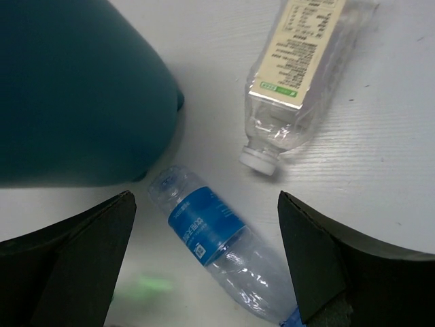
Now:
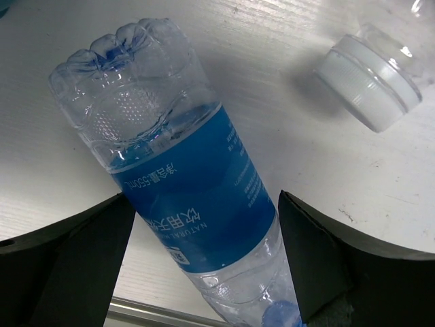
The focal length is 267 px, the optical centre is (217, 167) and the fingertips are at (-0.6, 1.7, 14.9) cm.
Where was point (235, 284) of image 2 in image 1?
[229, 260]
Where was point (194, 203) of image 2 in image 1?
[200, 217]
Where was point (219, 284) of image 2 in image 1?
[221, 263]
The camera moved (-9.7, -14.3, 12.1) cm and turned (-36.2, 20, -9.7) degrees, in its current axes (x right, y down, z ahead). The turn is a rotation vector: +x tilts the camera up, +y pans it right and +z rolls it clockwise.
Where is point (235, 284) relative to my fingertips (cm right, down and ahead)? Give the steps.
In image 1: (229, 260)
Lens distortion: small
Without the rotation = (229, 260) rotated by (36.2, -20, 9.7) degrees = (129, 77)
Parallax in y = 77 - 284 = -207 px
Pixels from centre = 77 - 167 = -90 px
Depth = (focal length · move down - pixels from centre · move ahead) / parallax = (267 · (-14.3) - (-90) · 12.1) / (-207) = (-3818.1 - (-1089)) / (-207) = -2729.1 / (-207) = 13.2 cm
Right of the camera = (x - centre x) · depth / focal length = (235 - 217) · 13.2 / 267 = 0.9 cm
Down from the camera = (y - centre y) · depth / focal length = (284 - 167) · 13.2 / 267 = 5.8 cm
Offset = (right, down, depth) - fingertips = (0.9, 5.8, 13.2) - (-0.6, 1.7, 14.9) = (1.5, 4.1, -1.7) cm
Would the fingertips close on that exact spot? maybe
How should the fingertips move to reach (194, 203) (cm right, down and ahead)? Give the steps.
In image 1: (200, 217)
Lens distortion: small
Without the rotation = (200, 217) rotated by (36.2, -20, 9.7) degrees = (97, 20)
Parallax in y = 20 - 203 = -183 px
Pixels from centre = 20 - 167 = -147 px
Depth = (focal length · move down - pixels from centre · move ahead) / parallax = (267 · (-14.3) - (-147) · 12.1) / (-183) = (-3818.1 - (-1778.7)) / (-183) = -2039.4 / (-183) = 11.1 cm
Right of the camera = (x - centre x) · depth / focal length = (194 - 217) · 11.1 / 267 = -1.0 cm
Down from the camera = (y - centre y) · depth / focal length = (203 - 167) · 11.1 / 267 = 1.5 cm
Offset = (right, down, depth) - fingertips = (-1.0, 1.5, 11.1) - (-0.6, 1.7, 14.9) = (-0.4, -0.2, -3.8) cm
Would the fingertips close on that exact spot? no
